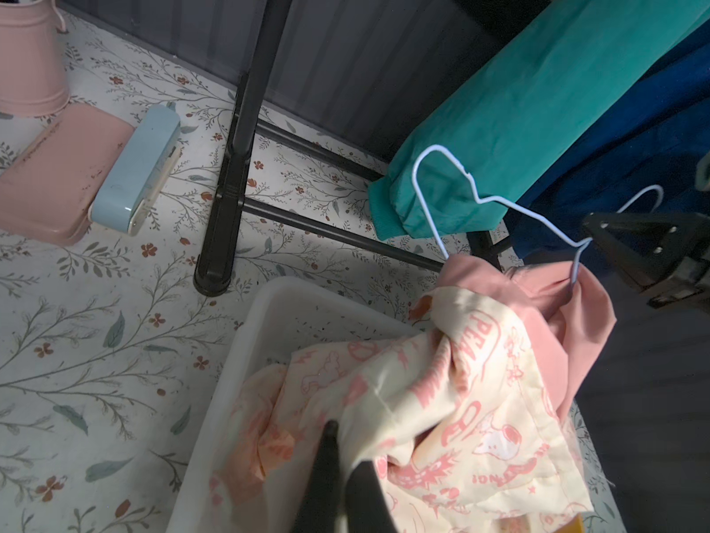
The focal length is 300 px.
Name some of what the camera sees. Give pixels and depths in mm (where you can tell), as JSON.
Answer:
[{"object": "cream-and-pink jacket", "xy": [444, 392]}, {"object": "white basket", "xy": [283, 304], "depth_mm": 290}]

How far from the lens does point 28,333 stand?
24.6cm

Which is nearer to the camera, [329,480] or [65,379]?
[329,480]

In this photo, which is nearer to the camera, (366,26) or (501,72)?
(501,72)

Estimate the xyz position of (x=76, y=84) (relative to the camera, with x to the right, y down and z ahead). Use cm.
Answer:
(-35.9, -22.0, 36.5)

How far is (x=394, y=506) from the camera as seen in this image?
0.462 feet

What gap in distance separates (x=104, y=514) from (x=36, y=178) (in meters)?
0.29

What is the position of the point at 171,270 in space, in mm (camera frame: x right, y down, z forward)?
(-211, 5, 331)

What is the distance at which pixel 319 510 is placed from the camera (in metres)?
0.06

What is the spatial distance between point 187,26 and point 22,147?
311 mm

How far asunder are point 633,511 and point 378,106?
2.919 ft

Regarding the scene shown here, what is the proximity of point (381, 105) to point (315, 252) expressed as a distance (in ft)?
1.13

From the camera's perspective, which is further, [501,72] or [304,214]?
[304,214]

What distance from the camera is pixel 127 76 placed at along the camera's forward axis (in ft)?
1.35

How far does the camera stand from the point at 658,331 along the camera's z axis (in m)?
0.63

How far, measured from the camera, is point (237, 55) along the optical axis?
0.51m

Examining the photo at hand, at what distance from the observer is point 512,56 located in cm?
24.7

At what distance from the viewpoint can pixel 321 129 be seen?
60.9 centimetres
